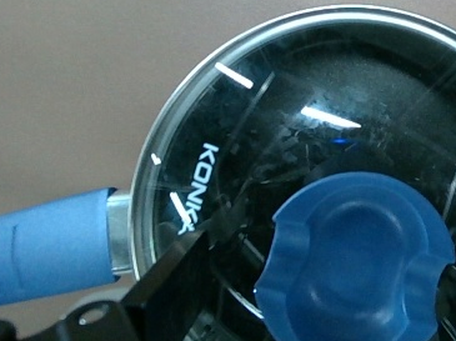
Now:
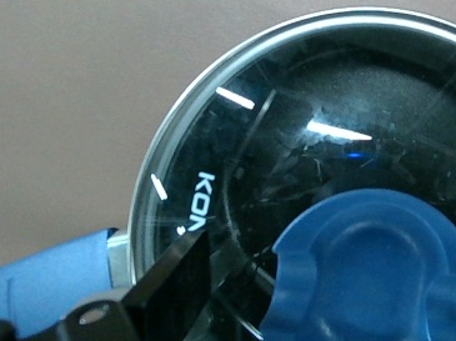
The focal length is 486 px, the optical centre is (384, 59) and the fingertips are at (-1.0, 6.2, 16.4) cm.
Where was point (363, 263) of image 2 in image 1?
[350, 238]
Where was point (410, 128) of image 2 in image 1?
[397, 120]
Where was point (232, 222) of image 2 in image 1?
[223, 196]
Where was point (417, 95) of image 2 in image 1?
[407, 90]
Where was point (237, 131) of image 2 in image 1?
[242, 108]
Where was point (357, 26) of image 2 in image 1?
[363, 22]
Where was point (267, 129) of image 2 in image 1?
[271, 109]
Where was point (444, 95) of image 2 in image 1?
[432, 93]
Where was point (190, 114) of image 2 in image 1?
[198, 89]
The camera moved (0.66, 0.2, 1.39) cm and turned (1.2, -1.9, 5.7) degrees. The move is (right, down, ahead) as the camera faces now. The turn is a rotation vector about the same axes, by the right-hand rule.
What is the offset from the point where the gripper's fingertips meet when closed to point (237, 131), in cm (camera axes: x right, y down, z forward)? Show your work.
Match in image 1: (242, 108)
Lens distortion: small
Without the rotation = (242, 108) rotated by (-1.2, 1.9, -5.7) degrees = (265, 131)
Parallax in x = 265 − 237 = 28 px
Pixels from centre = 265 − 384 = -119 px
Depth = (focal length × move right − pixels from centre × move ahead) ÷ parallax = (486 × 0.66 − (-119) × 1.39) ÷ 28 = (320.76 − (-165.41)) ÷ 28 = 486.17 ÷ 28 = 17.4 cm
Right of the camera = (x − centre x) × depth ÷ focal length = (237 − 384) × 17.4 ÷ 486 = -5.3 cm
Down from the camera = (y − centre y) × depth ÷ focal length = (131 − 59) × 17.4 ÷ 486 = 2.6 cm
Offset = (right, down, depth) − fingertips = (-5.3, 2.6, 17.4) − (-1.0, 6.2, 16.4) = (-4.3, -3.6, 1.0) cm
Would closing now pinch that exact spot? no
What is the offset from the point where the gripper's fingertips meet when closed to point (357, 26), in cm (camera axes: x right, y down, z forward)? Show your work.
Match in image 1: (363, 22)
Lens distortion: small
Without the rotation = (363, 22) rotated by (-1.2, 1.9, -5.7) degrees = (376, 34)
Parallax in x = 376 − 357 = 19 px
Pixels from centre = 376 − 384 = -8 px
Depth = (focal length × move right − pixels from centre × move ahead) ÷ parallax = (486 × 0.66 − (-8) × 1.39) ÷ 19 = (320.76 − (-11.12)) ÷ 19 = 331.88 ÷ 19 = 17.5 cm
Right of the camera = (x − centre x) × depth ÷ focal length = (357 − 384) × 17.5 ÷ 486 = -1.0 cm
Down from the camera = (y − centre y) × depth ÷ focal length = (26 − 59) × 17.5 ÷ 486 = -1.2 cm
Offset = (right, down, depth) − fingertips = (-1.0, -1.2, 17.5) − (-1.0, 6.2, 16.4) = (0.0, -7.4, 1.1) cm
Would closing now pinch that exact spot? no
